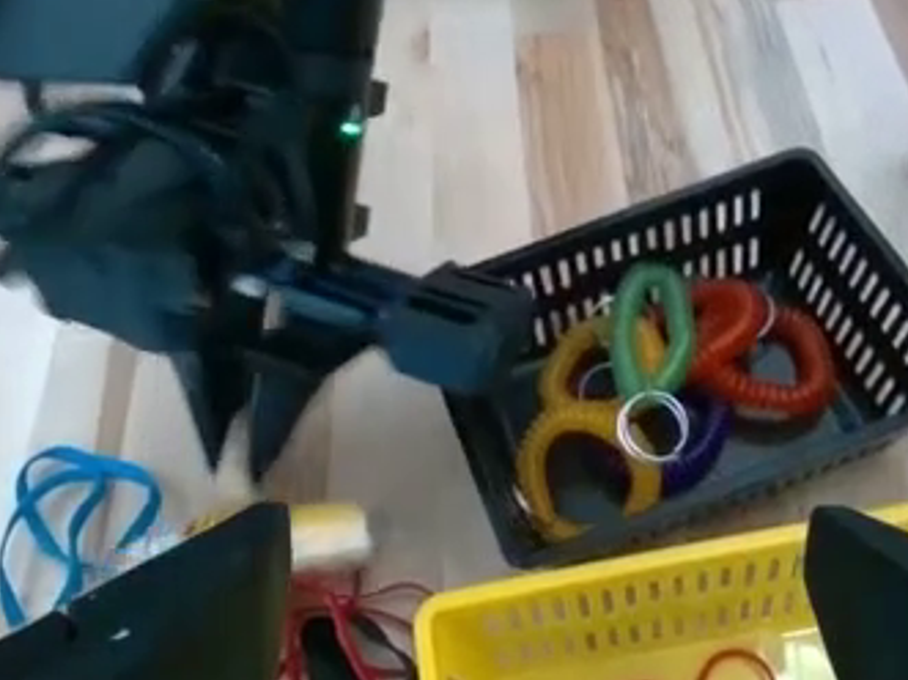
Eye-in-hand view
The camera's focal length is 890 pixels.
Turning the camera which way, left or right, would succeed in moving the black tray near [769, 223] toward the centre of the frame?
right
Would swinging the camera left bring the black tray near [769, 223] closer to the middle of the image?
no
